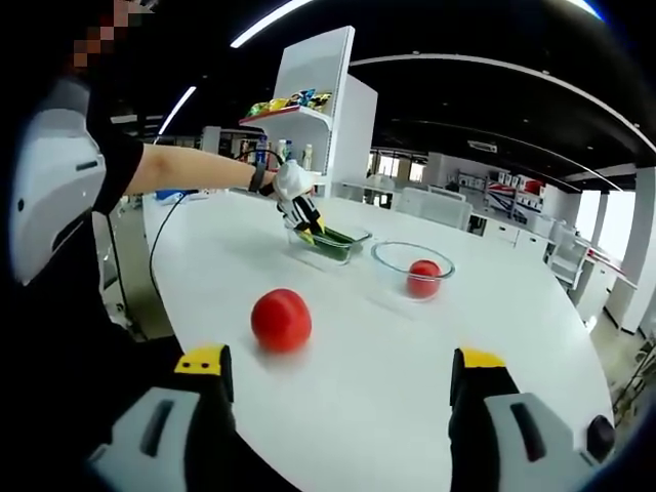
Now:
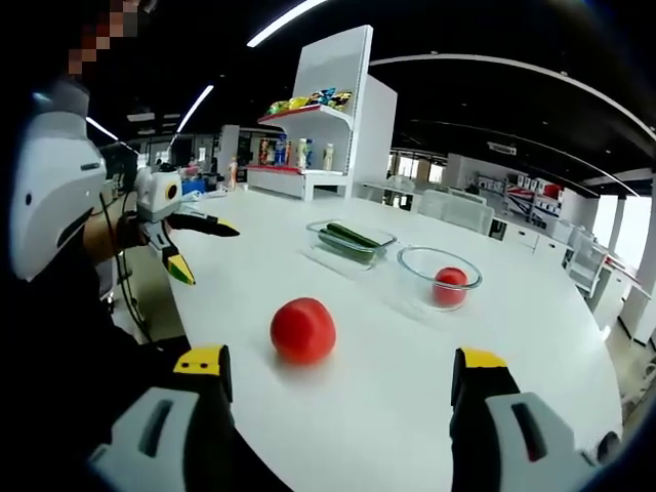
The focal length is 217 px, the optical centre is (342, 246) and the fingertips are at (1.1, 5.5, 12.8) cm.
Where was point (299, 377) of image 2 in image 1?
[278, 364]
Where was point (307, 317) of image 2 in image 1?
[285, 307]
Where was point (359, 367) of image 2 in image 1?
[334, 354]
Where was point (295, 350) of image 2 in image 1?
[274, 338]
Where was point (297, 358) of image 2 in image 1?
[276, 346]
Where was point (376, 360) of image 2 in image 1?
[351, 347]
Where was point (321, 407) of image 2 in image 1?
[299, 391]
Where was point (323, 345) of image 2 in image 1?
[300, 334]
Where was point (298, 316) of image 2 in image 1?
[276, 306]
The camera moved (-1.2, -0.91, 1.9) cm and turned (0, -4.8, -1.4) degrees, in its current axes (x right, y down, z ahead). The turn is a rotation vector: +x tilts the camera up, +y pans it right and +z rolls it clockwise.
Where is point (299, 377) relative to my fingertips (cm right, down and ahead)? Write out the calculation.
Same point in image 1: (278, 364)
Lens distortion: too large to triangulate
Depth by eye ≈ 20.3 cm
Right of the camera ≈ -4.6 cm
Down from the camera ≈ 14.4 cm
From the fingertips = (right, down, depth) − fingertips = (-4.6, 14.4, 20.3) − (1.1, 5.5, 12.8) = (-5.7, 8.9, 7.5) cm
Would closing now pinch that exact spot? no
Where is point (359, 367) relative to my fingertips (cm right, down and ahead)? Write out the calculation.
Same point in image 1: (334, 354)
Lens distortion: too large to triangulate
Depth by eye ≈ 22.7 cm
Right of the camera ≈ 2.0 cm
Down from the camera ≈ 14.3 cm
From the fingertips = (right, down, depth) − fingertips = (2.0, 14.3, 22.7) − (1.1, 5.5, 12.8) = (0.9, 8.8, 9.9) cm
Would closing now pinch that exact spot? no
